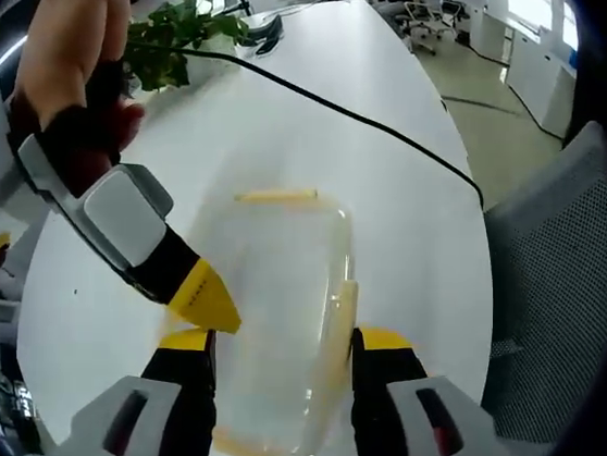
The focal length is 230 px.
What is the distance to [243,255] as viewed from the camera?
0.232m

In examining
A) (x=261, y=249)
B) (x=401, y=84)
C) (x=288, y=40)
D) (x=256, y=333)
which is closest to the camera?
(x=256, y=333)

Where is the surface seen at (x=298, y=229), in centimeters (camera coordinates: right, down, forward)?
(-0.5, 0.1, 23.3)

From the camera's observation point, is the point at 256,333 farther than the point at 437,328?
Yes

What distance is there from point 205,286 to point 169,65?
0.571 meters

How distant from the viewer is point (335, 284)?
0.655 ft

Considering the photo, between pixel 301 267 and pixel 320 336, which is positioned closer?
pixel 320 336

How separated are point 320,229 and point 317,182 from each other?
0.059 m

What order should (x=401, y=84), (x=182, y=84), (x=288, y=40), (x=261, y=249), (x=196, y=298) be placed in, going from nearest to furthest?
(x=196, y=298), (x=261, y=249), (x=401, y=84), (x=182, y=84), (x=288, y=40)

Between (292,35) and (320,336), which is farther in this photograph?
(292,35)

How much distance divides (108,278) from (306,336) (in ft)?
1.039

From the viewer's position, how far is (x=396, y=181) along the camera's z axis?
0.236m

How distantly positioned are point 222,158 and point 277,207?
13.5 centimetres

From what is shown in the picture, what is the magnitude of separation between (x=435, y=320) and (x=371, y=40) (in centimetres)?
64.1

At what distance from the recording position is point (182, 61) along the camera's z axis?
0.392m

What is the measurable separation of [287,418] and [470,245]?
9.18 inches

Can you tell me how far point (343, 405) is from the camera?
147mm

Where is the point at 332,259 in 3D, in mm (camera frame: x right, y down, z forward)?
(27, 29, 211)

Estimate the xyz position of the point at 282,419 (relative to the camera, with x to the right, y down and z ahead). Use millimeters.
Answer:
(-16, 166, 148)

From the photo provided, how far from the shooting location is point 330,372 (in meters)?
0.164

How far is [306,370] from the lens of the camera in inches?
6.62

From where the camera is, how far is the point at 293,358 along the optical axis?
0.574 feet

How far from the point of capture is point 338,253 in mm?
213
